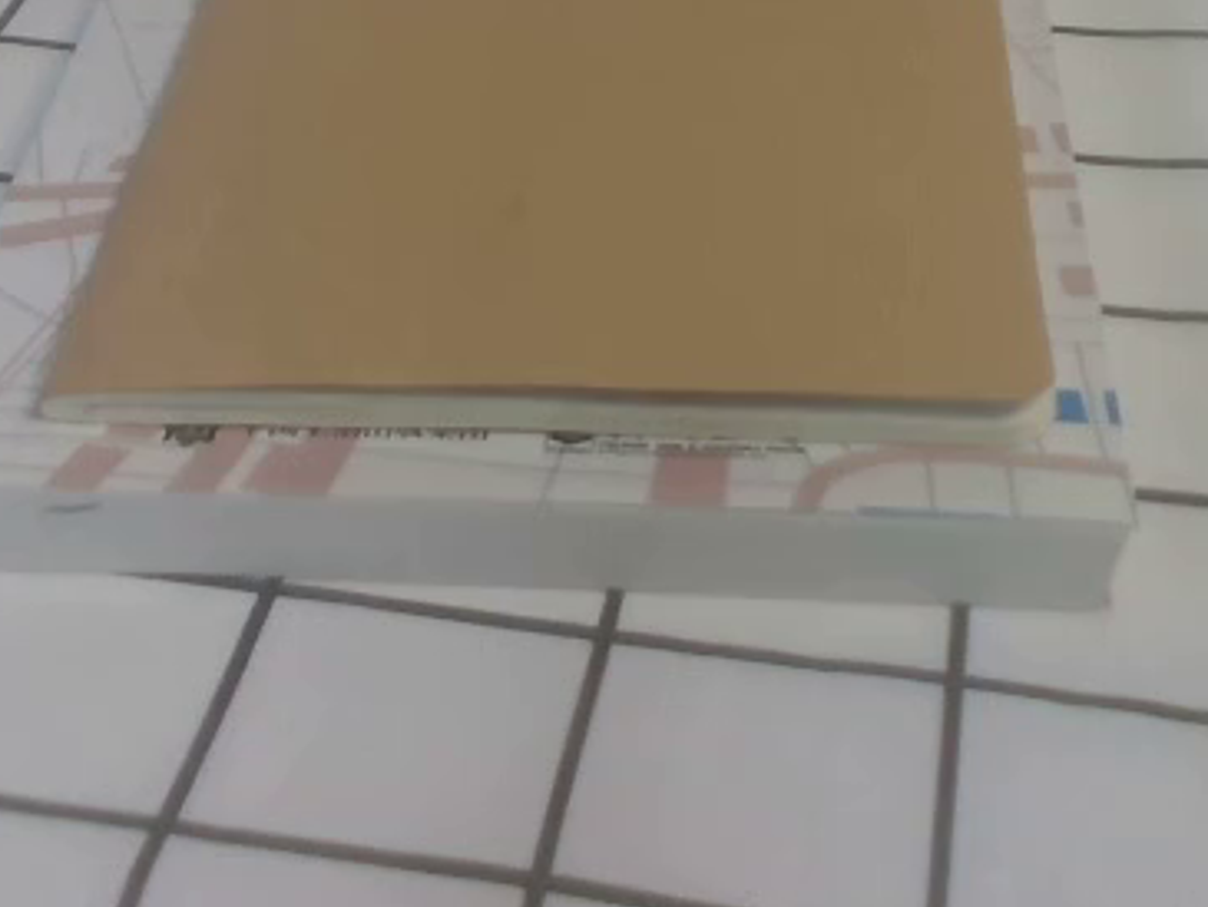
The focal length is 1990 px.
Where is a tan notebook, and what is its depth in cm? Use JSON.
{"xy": [584, 104], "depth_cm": 33.2}
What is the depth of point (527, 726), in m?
0.270
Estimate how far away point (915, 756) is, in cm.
26.6
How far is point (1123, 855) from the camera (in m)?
0.255
